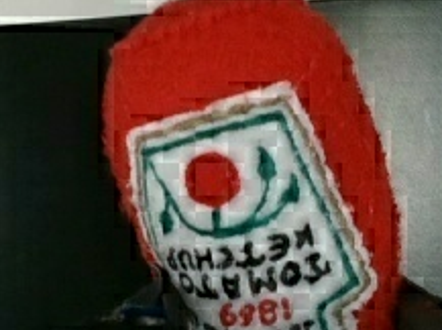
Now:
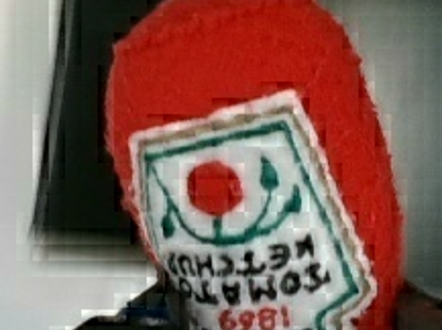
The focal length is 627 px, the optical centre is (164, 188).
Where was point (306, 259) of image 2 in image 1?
moved
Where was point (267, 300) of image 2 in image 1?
moved
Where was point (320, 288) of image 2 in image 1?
moved
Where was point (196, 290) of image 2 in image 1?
moved
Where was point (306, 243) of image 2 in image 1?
moved
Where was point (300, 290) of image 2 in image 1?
moved
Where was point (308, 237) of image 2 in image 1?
moved
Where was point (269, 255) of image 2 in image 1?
moved
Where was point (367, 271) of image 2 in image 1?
moved
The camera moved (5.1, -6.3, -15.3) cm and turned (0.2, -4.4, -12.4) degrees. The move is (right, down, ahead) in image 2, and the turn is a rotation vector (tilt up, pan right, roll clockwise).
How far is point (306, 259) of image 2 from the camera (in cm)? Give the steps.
Same point in image 1: it moved, so can't triangulate
Estimated depth ≈ 13.7 cm
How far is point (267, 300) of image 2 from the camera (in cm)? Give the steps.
Same point in image 1: it moved, so can't triangulate
Estimated depth ≈ 14.0 cm
